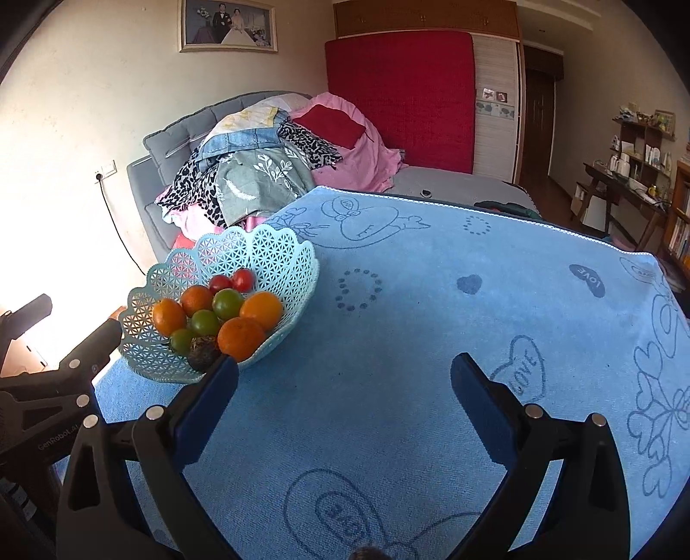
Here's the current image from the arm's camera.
| which nearer the basket at pixel 276,254 vs the point at 145,200 | The basket at pixel 276,254 |
| 3D distance between the basket at pixel 276,254 and the point at 497,223 | 370 mm |
| distance camera to the point at 497,223 | 401 mm |
